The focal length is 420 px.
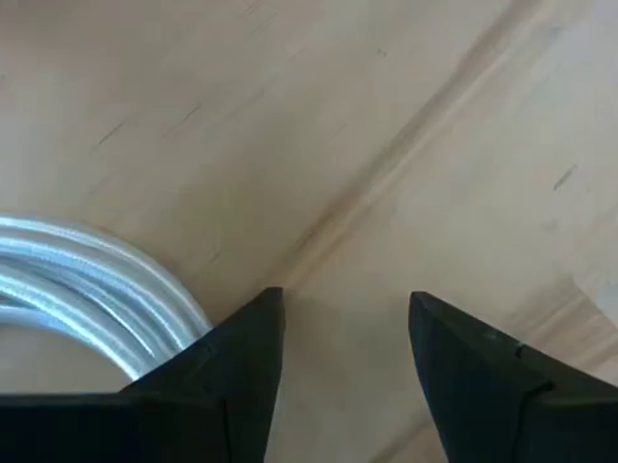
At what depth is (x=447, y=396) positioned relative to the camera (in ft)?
0.271

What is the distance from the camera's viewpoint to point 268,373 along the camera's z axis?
8.7 cm

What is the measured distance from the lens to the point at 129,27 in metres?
0.102

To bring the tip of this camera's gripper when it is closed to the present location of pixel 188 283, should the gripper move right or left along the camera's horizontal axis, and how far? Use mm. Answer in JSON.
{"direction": "left", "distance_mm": 41}

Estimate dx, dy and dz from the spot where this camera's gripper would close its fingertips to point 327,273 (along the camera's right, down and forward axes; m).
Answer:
(-0.005, -0.009, 0.002)

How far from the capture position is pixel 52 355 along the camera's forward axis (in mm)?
106

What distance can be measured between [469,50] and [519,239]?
0.176ft

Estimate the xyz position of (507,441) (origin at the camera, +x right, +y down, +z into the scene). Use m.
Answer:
(0.030, 0.032, 0.062)

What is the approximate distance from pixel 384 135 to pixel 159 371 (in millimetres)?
79

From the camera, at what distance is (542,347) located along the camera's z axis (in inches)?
4.71

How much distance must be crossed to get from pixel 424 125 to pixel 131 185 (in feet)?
0.254

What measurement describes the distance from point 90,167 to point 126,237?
0.019 m

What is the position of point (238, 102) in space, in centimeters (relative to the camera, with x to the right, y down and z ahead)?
(-1.8, -3.3, 10.6)

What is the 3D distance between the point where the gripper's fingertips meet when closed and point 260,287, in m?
0.023

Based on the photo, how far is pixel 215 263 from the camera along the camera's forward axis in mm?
108

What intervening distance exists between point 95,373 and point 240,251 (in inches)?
1.94

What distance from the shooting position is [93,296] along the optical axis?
10.4 centimetres

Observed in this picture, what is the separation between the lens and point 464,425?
7.6 centimetres

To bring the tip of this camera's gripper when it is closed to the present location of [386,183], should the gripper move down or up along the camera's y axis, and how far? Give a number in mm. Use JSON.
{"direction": "up", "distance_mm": 33}

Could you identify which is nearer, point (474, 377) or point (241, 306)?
point (474, 377)

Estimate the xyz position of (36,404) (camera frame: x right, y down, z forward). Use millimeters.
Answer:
(-23, 15, 35)

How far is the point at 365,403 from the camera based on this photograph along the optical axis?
115 mm

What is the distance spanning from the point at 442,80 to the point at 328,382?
0.087 m

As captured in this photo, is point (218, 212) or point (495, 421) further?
point (218, 212)

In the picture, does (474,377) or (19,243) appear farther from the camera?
(19,243)
